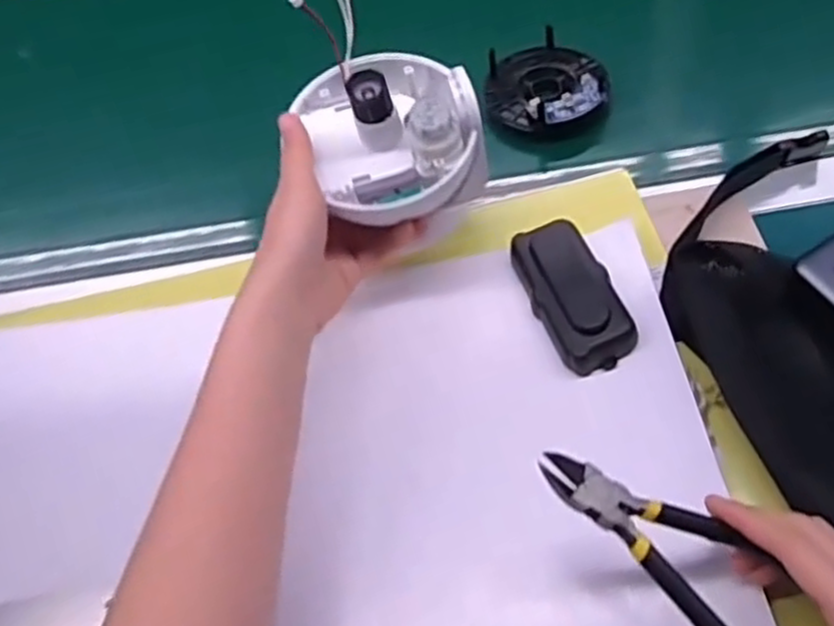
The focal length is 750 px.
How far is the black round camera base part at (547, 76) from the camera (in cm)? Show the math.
Edge pixels: (484, 83), (610, 84)
Real size: about 10.4 cm
Size in the image = sqrt((610 - 484)^2 + (84 - 83)^2) = 126 px
Depth = focal length * real size / size in the image = 750 * 10.4 / 126 = 61.9 cm
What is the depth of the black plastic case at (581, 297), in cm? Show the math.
Edge pixels: (537, 227), (612, 369)
Real size: about 10.4 cm
Size in the image = sqrt((612 - 537)^2 + (369 - 227)^2) = 161 px
Depth = focal length * real size / size in the image = 750 * 10.4 / 161 = 48.4 cm
